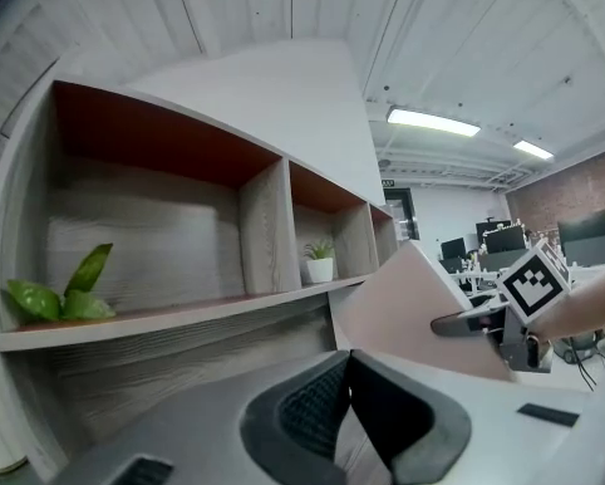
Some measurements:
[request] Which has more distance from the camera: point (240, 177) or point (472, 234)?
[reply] point (472, 234)
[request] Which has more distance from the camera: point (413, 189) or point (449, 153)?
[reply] point (413, 189)
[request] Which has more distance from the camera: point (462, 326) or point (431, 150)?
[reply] point (431, 150)
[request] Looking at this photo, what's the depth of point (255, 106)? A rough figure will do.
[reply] around 0.5 m
